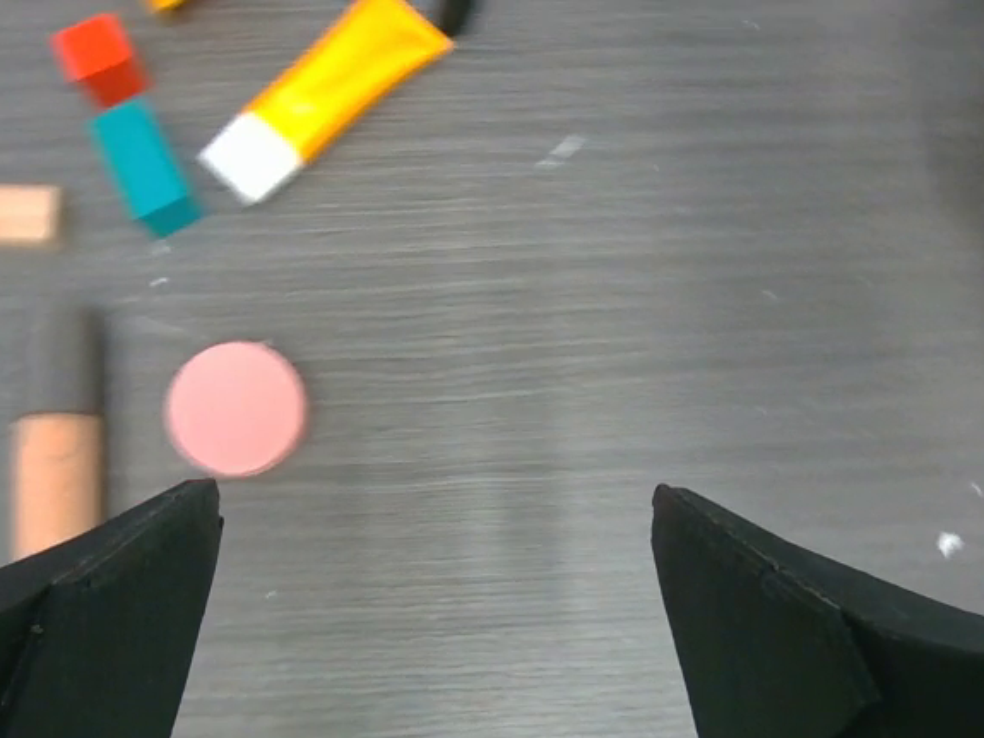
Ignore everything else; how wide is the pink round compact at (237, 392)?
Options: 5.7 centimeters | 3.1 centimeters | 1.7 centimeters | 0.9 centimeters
5.7 centimeters
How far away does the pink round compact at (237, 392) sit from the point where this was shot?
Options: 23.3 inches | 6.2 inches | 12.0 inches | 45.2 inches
12.0 inches
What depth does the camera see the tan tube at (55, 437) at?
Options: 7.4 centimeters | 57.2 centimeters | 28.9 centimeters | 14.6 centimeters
28.9 centimeters
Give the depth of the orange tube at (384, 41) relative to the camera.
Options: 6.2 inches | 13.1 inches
13.1 inches
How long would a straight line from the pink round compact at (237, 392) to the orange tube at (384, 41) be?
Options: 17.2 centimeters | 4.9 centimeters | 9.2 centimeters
17.2 centimeters
